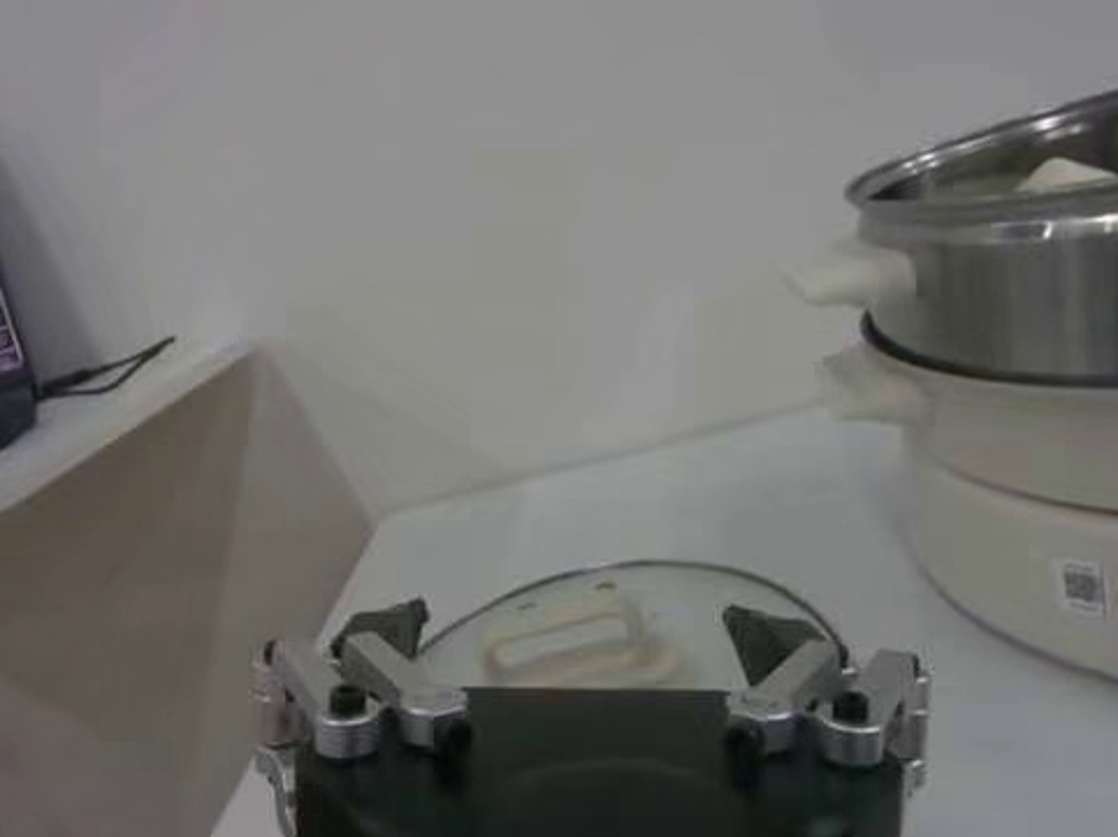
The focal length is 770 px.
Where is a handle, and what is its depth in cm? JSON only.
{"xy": [852, 274], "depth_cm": 34.5}
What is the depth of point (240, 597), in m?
0.809
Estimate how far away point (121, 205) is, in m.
0.679
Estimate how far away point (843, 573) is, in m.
0.457
